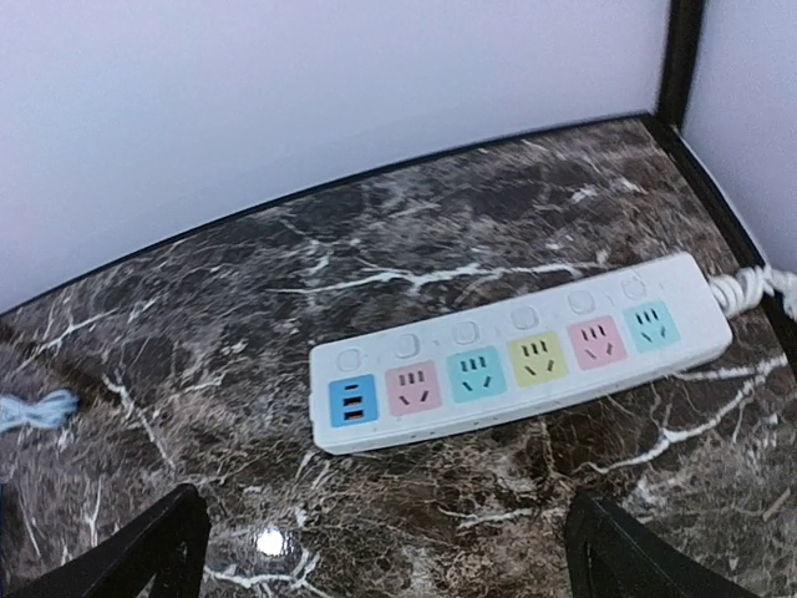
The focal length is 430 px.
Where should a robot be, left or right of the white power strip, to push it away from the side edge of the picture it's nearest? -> right
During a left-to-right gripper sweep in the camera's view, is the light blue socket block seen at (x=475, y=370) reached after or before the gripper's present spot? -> after
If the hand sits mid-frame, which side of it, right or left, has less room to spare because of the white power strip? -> right
